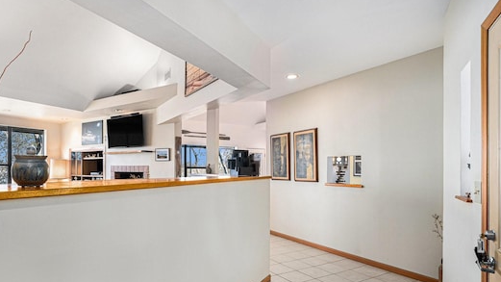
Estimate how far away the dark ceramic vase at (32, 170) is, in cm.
131.6
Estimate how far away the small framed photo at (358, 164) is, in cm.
425.8
